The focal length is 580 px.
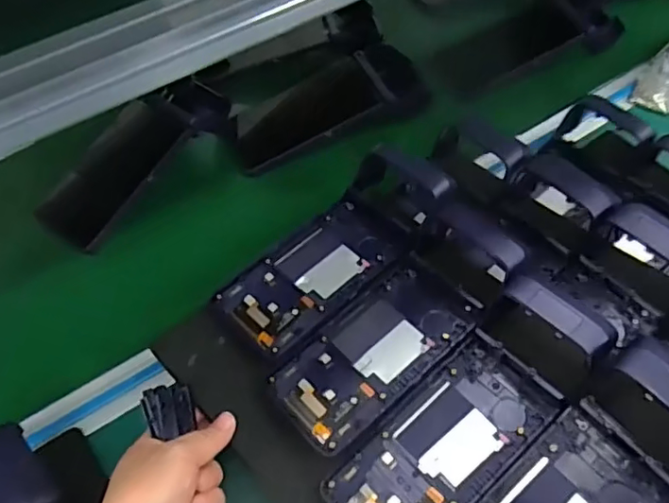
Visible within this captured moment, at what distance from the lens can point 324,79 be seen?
69.2cm

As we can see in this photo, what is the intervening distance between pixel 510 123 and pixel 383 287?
33.0 centimetres

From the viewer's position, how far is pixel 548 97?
0.707 metres

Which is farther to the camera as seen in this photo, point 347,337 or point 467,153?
point 467,153

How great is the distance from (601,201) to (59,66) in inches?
16.89

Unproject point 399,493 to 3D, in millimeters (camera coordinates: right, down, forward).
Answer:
(44, 164, 396)

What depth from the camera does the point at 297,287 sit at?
1.567 feet

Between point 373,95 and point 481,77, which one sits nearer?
point 373,95

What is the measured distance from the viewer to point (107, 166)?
794 millimetres

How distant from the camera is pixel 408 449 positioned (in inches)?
16.23

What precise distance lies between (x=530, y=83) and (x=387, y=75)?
17.7 cm

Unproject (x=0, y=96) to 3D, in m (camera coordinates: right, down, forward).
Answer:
(-0.226, -0.105, 0.395)

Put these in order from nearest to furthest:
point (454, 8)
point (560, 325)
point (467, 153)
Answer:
point (560, 325) < point (467, 153) < point (454, 8)

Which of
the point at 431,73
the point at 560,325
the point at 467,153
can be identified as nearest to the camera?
the point at 560,325

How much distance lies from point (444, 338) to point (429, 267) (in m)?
0.064

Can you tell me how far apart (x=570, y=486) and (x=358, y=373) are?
0.525 ft

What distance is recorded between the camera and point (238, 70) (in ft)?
2.207

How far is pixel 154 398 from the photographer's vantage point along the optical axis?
40.1 centimetres

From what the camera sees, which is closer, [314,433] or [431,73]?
[314,433]

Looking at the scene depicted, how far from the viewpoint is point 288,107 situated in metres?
0.686

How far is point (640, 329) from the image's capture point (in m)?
0.453

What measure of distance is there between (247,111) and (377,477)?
0.436m

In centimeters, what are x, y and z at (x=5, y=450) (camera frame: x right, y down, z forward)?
(-24.6, 14.9, 43.7)
